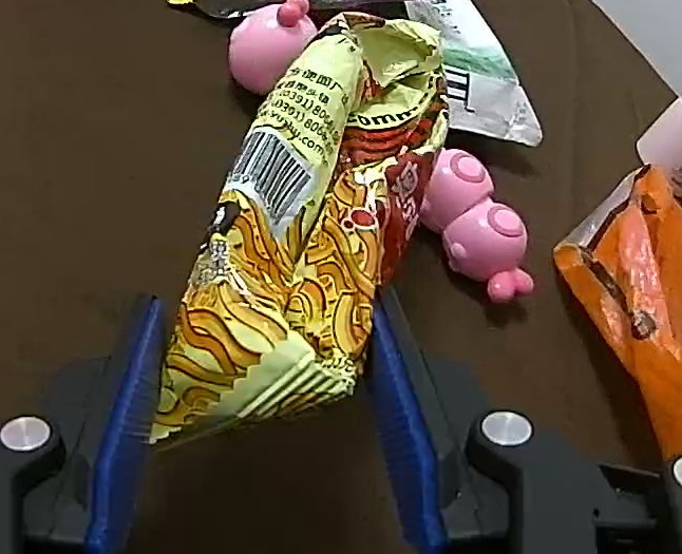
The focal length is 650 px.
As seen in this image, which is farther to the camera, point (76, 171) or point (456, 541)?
point (76, 171)

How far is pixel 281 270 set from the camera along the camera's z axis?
0.367 feet

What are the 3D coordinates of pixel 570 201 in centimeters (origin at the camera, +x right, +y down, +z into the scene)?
(11.2, -3.3, 30.1)

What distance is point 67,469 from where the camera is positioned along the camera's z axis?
7.4 cm

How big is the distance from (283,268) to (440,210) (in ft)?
0.40

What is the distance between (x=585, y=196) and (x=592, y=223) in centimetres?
7.1

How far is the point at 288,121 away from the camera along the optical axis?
130 millimetres

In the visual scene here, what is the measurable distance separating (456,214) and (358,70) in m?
0.09

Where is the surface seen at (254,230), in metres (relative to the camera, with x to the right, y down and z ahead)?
(-0.015, -0.008, 0.115)

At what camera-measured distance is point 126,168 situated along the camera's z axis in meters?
0.19

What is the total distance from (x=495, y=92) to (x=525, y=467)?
22.7 centimetres

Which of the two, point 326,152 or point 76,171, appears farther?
point 76,171

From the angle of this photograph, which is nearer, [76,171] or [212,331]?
[212,331]

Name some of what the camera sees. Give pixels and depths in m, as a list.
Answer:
- pink caterpillar toy (470, 209): 0.222 m
- brown table (58, 114): 0.190 m
- yellow noodle snack bag (311, 241): 0.118 m

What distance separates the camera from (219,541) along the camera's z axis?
140 mm

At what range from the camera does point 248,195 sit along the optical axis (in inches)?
4.68

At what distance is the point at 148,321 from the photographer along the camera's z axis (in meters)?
0.10

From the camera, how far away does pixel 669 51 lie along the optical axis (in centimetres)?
93.8
